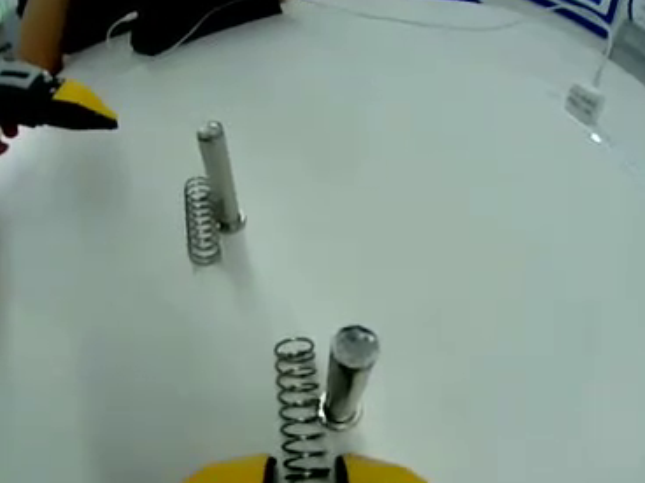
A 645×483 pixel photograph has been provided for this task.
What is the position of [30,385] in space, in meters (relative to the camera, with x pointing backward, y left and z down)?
(-0.120, 0.134, 0.062)

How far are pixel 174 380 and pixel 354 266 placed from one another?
94mm

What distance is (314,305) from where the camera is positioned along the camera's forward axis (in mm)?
156

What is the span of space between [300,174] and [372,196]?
0.146 feet

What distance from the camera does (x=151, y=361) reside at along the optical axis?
0.135 metres

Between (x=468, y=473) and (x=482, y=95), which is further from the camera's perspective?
(x=482, y=95)

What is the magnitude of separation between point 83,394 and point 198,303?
2.64 inches

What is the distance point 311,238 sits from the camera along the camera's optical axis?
0.181 meters

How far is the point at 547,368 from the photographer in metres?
0.137

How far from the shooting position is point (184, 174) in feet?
0.708

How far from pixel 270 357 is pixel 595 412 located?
150mm

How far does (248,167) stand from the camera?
220 mm

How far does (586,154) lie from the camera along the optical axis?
265 mm

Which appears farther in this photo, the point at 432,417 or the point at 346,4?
the point at 346,4

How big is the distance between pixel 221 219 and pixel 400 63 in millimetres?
278

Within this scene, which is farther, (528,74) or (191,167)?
(528,74)

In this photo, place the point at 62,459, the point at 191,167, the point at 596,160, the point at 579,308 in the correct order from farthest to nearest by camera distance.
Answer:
the point at 596,160, the point at 191,167, the point at 579,308, the point at 62,459

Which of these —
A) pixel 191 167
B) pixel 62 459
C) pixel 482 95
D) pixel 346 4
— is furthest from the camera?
pixel 346 4

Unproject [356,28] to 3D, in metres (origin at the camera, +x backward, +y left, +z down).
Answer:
(-0.437, -0.048, -0.288)

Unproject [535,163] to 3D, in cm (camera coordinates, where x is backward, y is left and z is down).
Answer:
(-24.2, -16.0, -6.3)

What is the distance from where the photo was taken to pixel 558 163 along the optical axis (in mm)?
246

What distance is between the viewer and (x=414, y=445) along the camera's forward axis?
0.117 m

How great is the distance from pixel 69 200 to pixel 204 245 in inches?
4.61
